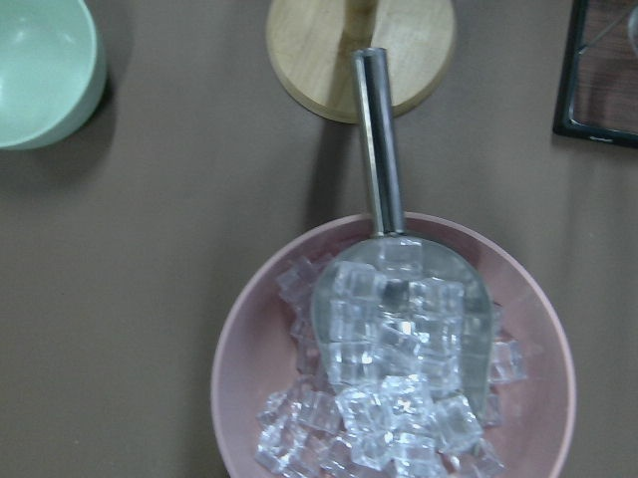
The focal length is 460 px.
Give me the range from the camera to the spot at pixel (x=473, y=358). In mm, please. No need to be exact. Tell me briefly. 263 millimeters or so.
Which is further off, the spot at pixel (x=365, y=383) or the spot at pixel (x=139, y=44)? Answer in a sentence. The spot at pixel (x=139, y=44) is further.
Quick one: depth of the spot at pixel (x=307, y=274) in mm? No need to be exact. Answer in a sentence. It's about 292 millimeters away.
Not the pixel distance, the real one: how far is the spot at pixel (x=365, y=383) from the spot at pixel (x=139, y=44) in mm? No need to be exact. Answer in a sentence. I'd say 322 millimeters.
